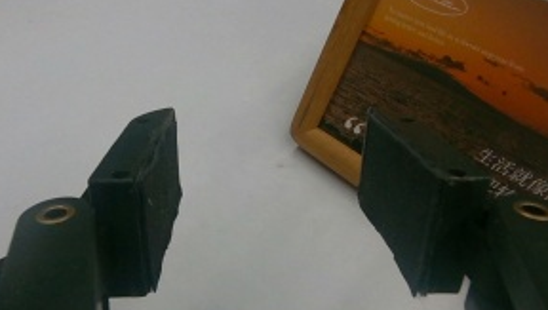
From this vantage point, how far off is pixel [514, 181]? (Unit: cm)
17.5 cm.
Tell me whether pixel [301, 200] is closer to the camera than pixel [547, 278]. (yes/no)
No.
what depth is pixel [364, 116] at
(Unit: cm)
20.7 cm.
If I'm looking through this camera, how far away is pixel [377, 286]? (Unit: cm)
18.3 cm.
Give me the depth of pixel [63, 259]. (Unit: cm)
6.2 cm.
At what distance from the camera does pixel [467, 90] appear? (Unit: cm)
18.0 cm.
